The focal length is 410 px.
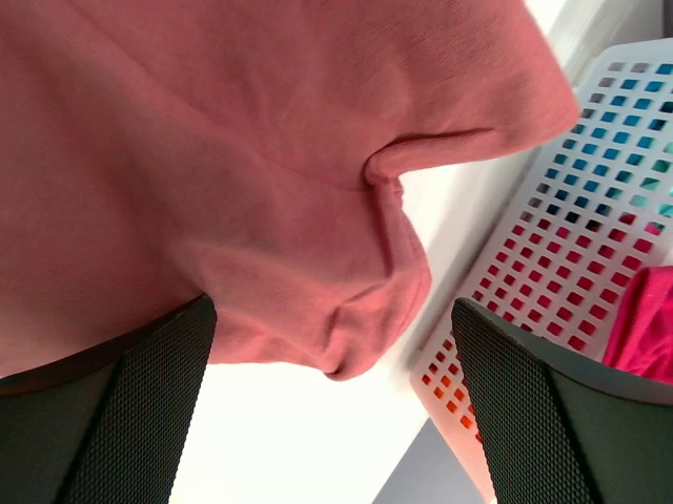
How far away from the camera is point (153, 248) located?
4.72 inches

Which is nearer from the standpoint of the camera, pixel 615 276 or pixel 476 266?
pixel 615 276

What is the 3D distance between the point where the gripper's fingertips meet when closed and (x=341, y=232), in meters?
0.025

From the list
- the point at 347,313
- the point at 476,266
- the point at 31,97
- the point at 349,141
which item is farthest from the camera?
the point at 476,266

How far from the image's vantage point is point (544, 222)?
26.1 cm

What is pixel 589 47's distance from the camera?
26.8cm

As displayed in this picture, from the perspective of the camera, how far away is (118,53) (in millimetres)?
97

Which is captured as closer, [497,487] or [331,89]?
[497,487]

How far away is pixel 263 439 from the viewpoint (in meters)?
0.242

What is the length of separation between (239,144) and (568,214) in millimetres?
213

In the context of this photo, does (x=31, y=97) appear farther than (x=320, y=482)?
No

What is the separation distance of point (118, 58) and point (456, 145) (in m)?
0.111

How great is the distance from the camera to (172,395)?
0.364 feet

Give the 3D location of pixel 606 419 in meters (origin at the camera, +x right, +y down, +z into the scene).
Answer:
(0.041, 0.026, 0.063)

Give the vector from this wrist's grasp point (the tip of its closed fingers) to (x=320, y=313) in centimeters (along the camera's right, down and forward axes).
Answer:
(-0.4, 0.6, 1.1)

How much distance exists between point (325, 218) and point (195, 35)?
6.9cm

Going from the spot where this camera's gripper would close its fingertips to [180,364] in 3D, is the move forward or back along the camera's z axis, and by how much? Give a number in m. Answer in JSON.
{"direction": "back", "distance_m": 0.034}

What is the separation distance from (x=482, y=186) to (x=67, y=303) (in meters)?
0.234

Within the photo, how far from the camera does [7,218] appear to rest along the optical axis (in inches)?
3.83

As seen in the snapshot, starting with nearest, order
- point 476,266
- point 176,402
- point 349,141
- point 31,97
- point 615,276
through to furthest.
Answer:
1. point 31,97
2. point 176,402
3. point 349,141
4. point 615,276
5. point 476,266

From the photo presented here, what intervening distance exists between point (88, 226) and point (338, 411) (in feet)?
0.738

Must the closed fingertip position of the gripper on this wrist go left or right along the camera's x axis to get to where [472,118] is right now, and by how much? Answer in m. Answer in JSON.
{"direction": "right", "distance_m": 0.050}

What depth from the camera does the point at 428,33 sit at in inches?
4.74

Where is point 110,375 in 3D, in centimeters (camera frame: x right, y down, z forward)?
(-4.5, 2.5, 8.1)

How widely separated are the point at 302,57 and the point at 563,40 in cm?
20.2

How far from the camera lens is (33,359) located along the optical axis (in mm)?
111

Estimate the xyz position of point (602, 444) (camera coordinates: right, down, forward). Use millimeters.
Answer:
(41, 30, 64)
